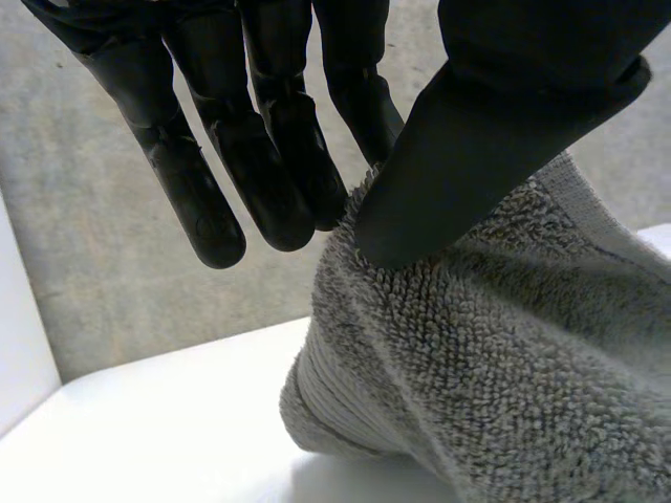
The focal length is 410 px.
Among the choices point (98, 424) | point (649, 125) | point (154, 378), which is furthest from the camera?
point (649, 125)

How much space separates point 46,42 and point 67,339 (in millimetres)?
447

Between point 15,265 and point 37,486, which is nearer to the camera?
point 37,486

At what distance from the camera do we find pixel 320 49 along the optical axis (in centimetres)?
67.4

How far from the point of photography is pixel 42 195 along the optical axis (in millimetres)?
618

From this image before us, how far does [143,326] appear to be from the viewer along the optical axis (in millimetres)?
663

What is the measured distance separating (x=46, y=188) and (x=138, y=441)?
434mm

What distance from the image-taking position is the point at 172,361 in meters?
0.62

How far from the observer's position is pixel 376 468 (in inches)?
11.64

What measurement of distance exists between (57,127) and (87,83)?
0.08m

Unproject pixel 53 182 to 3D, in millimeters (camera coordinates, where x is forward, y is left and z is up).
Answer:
(619, 429, 110)

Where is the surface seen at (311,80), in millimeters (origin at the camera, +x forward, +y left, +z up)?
(678, 41, 289)

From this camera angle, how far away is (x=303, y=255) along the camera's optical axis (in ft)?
2.31

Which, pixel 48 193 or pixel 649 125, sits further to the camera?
pixel 649 125

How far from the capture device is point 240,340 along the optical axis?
25.95 inches

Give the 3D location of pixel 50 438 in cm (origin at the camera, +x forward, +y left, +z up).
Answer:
(44.8, 31.4, -20.2)

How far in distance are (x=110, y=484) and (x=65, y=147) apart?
50.3 centimetres

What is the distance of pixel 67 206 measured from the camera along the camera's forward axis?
62.6cm

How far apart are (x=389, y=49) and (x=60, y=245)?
62.0 cm

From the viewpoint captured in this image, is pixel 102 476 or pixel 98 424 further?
pixel 98 424

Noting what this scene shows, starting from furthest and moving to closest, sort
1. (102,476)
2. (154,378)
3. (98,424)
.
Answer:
(154,378) → (98,424) → (102,476)

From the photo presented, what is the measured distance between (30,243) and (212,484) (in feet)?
1.70

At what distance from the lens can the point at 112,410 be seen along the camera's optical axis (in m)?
0.49
